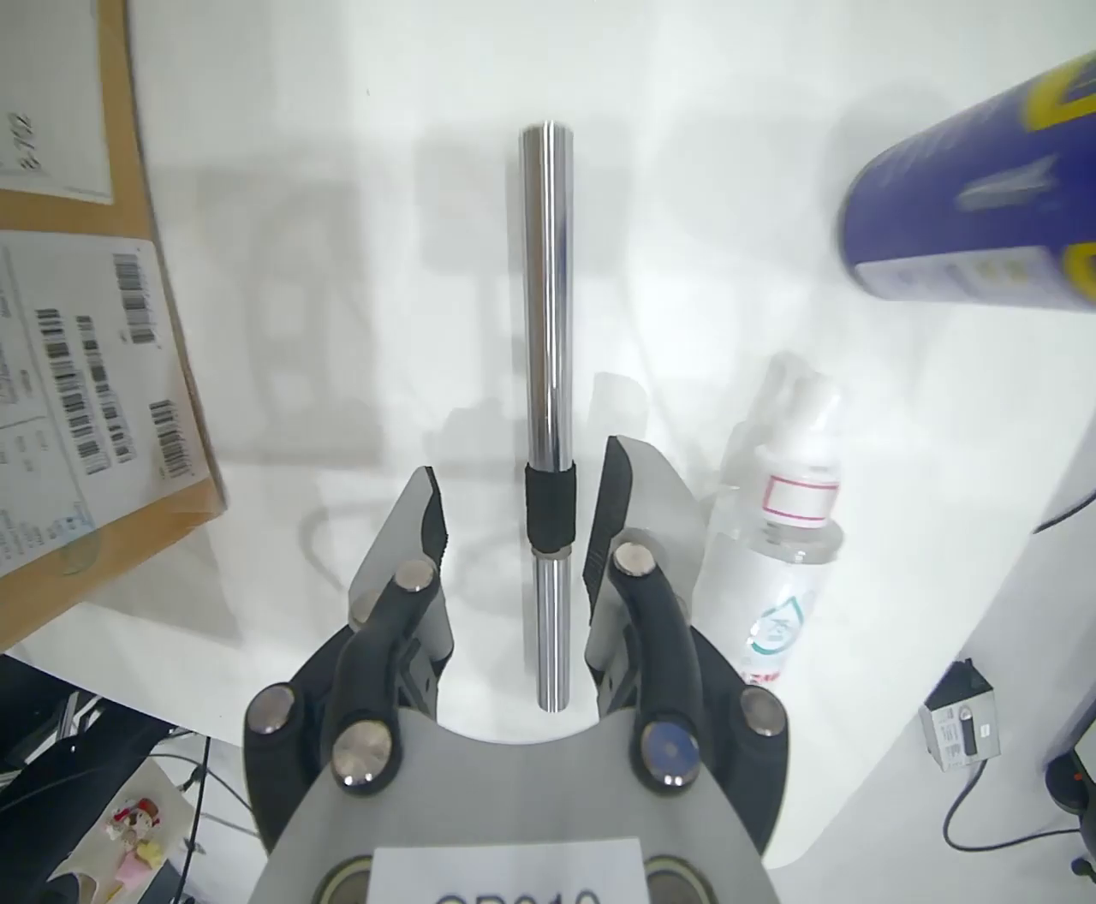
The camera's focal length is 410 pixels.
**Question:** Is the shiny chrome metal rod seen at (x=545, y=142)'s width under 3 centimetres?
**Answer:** yes

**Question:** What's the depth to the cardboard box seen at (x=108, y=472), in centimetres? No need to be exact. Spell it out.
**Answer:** fifteen centimetres

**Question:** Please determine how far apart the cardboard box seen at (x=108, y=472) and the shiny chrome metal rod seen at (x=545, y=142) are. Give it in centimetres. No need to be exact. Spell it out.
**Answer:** nineteen centimetres

